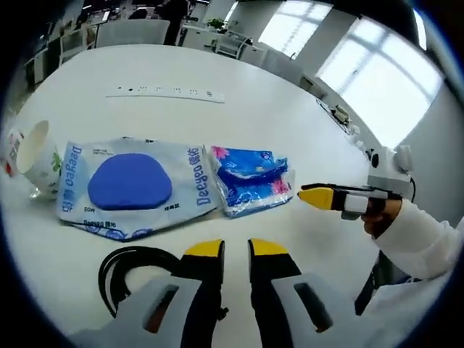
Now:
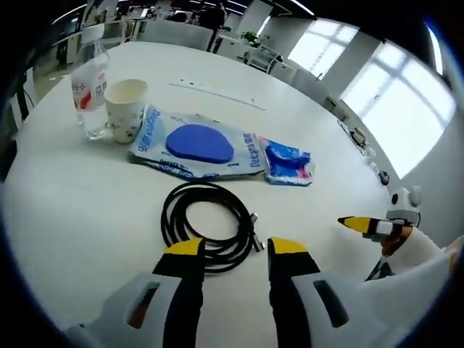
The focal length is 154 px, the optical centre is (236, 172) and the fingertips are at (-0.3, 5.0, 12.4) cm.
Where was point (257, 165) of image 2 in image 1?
[207, 201]
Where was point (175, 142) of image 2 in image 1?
[97, 190]
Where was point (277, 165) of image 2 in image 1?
[240, 188]
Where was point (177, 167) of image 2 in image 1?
[103, 226]
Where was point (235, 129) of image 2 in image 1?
[176, 145]
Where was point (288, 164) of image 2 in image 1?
[256, 181]
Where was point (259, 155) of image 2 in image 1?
[209, 183]
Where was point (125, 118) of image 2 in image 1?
[38, 181]
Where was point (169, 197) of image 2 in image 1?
[100, 275]
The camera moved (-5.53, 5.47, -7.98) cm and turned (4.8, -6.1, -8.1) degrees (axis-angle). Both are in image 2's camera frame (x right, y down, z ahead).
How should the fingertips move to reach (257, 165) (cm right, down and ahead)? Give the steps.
Same point in image 1: (207, 201)
Lens distortion: small
Without the rotation = (207, 201) rotated by (-4.8, 6.1, 8.1) degrees = (219, 211)
Disparity in y = 211 - 165 = 46 px
Pixels from centre = 211 - 172 = 39 px
Depth = (focal length * move down - pixels from centre * move ahead) / disparity = (154 * 5.47 - 39 * (-7.98)) / 46 = (842.38 - (-311.22)) / 46 = 1153.6 / 46 = 25.1 cm
Right of the camera = (x - centre x) * depth / focal length = (257 - 236) * 25.1 / 154 = 3.4 cm
Down from the camera = (y - centre y) * depth / focal length = (165 - 172) * 25.1 / 154 = -1.1 cm
Offset = (right, down, depth) - fingertips = (3.4, -1.1, 25.1) - (-0.3, 5.0, 12.4) = (3.7, -6.1, 12.7) cm
Would closing now pinch that exact spot? no
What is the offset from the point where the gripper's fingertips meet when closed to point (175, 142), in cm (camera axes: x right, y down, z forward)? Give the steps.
Same point in image 1: (97, 190)
Lens distortion: too large to triangulate
Depth ~ 21.5 cm
Right of the camera ~ -9.3 cm
Down from the camera ~ -4.6 cm
Offset = (right, down, depth) - fingertips = (-9.3, -4.6, 21.5) - (-0.3, 5.0, 12.4) = (-9.0, -9.6, 9.1) cm
Would closing now pinch that exact spot? no
